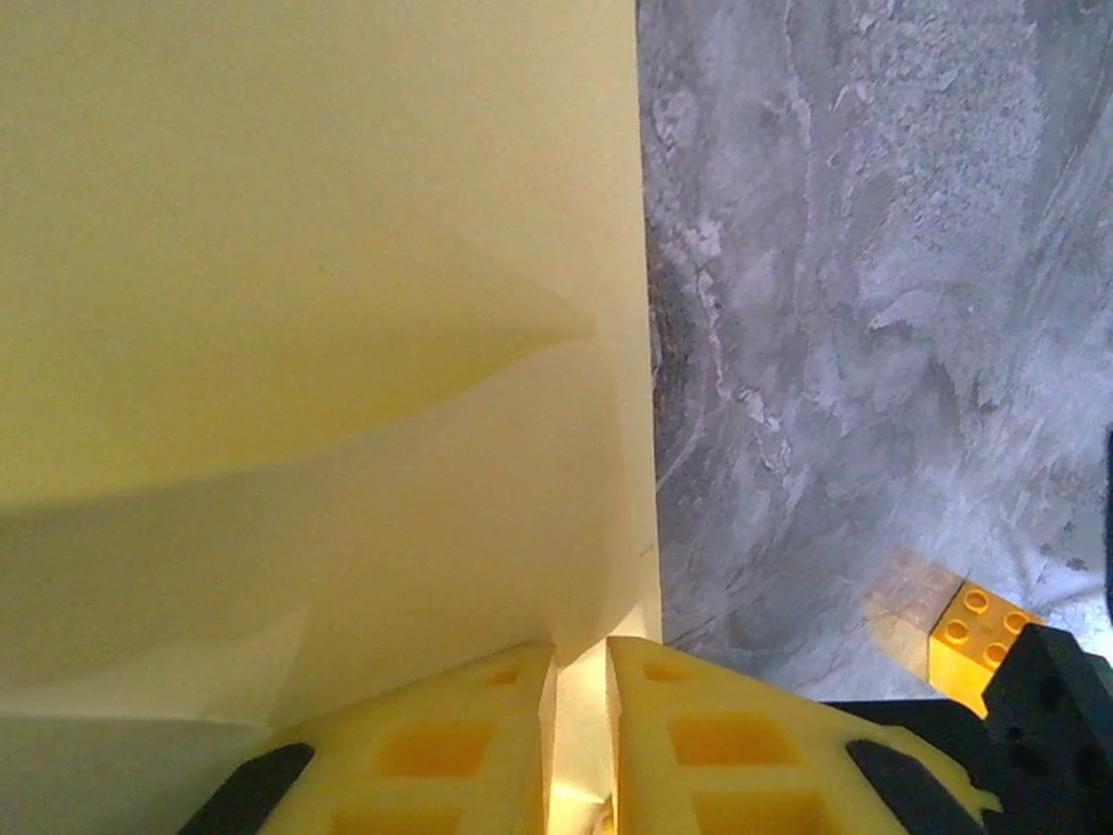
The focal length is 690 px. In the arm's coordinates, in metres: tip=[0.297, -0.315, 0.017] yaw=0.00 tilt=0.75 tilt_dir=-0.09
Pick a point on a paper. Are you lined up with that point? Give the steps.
Paper: pixel (313, 313)
Spot straight below the gripper: (563, 665)
Gap right in the image ≈ -0.025 m
Gap up in the image ≈ 0.057 m
Image right, in the arm's axes = (cos(yaw), sin(yaw)) = (cos(0.00), sin(0.00)) = (1.000, 0.000)
Image up, in the arm's axes = (-sin(yaw), cos(yaw)) = (0.000, 1.000)
Move = gap right * image right + gap up * image up = -0.025 * (1.000, 0.000) + 0.057 * (0.000, 1.000) = (-0.025, 0.057) m
New position = tip + move = (0.297, -0.315) + (-0.025, 0.057) = (0.272, -0.258) m
Distance to move = sqrt((-0.025)^2 + 0.057^2) = 0.062 m
Lined up (within 0.02 m)? 0.062 >= 0.02, so no
